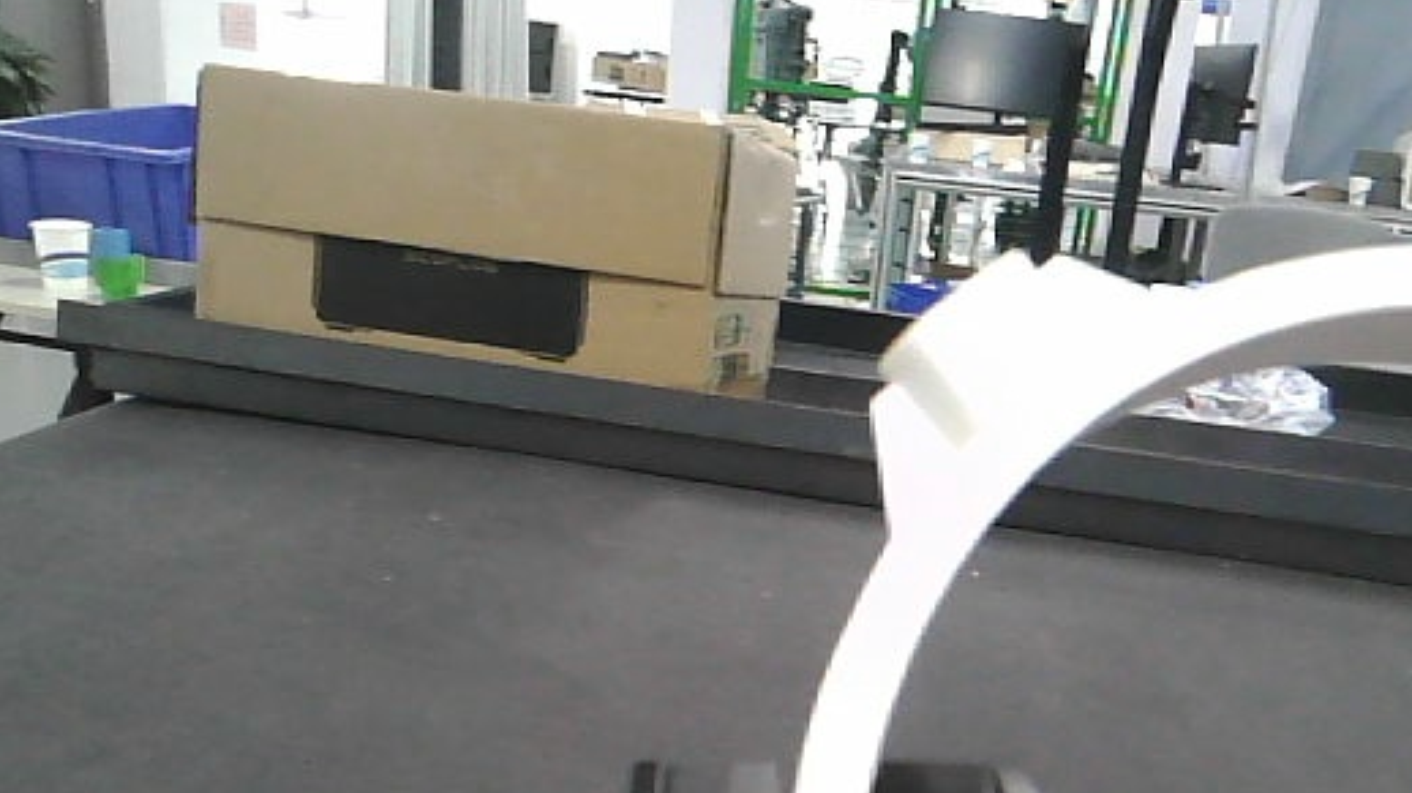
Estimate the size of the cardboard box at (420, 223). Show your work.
Physical size ≈ 50.9 cm
Endpoints: (198, 200), (789, 262)
Apparent size = √((789 - 198)² + (262 - 200)²) = 594 px
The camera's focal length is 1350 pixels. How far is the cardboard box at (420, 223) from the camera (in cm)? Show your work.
Depth = focal length × physical size / apparent size = 1350 × 50.9 / 594 = 115.7 cm
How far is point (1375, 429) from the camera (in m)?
1.834
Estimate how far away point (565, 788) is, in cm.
67.5
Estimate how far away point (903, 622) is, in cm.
11.4
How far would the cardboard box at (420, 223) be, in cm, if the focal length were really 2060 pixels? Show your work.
Depth = focal length × physical size / apparent size = 2060 × 50.9 / 594 = 176.5 cm
